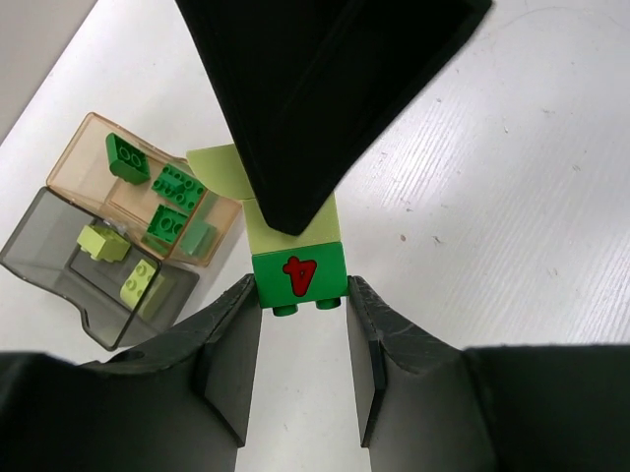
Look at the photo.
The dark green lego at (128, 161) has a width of 5 cm.
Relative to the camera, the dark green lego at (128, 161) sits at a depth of 38 cm.
